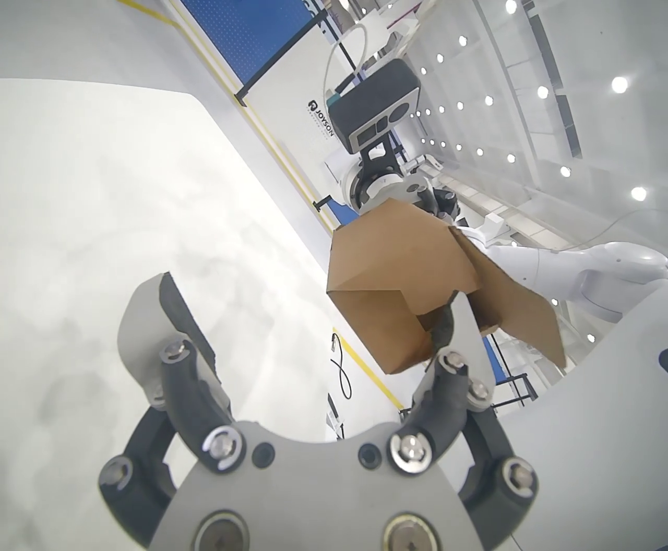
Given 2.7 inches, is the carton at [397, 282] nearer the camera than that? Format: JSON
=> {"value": false}
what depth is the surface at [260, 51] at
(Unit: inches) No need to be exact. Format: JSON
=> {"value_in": 95}
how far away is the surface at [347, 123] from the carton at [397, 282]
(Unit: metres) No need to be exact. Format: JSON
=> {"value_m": 0.13}
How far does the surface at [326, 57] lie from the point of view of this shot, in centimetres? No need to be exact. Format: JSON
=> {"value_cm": 237}
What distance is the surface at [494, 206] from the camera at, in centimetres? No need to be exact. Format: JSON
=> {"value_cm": 543}
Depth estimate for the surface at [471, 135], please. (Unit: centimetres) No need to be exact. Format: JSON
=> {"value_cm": 526}
